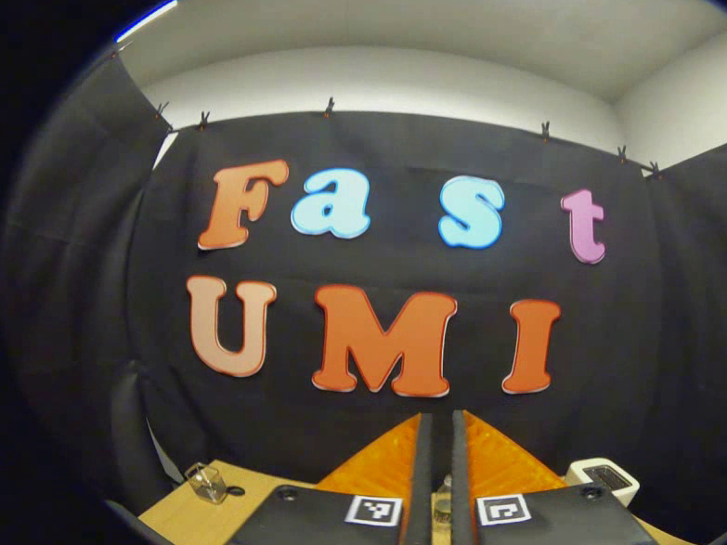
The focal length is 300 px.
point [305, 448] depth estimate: 626 mm
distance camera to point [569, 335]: 535 mm
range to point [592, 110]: 1254 mm
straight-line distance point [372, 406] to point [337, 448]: 175 mm
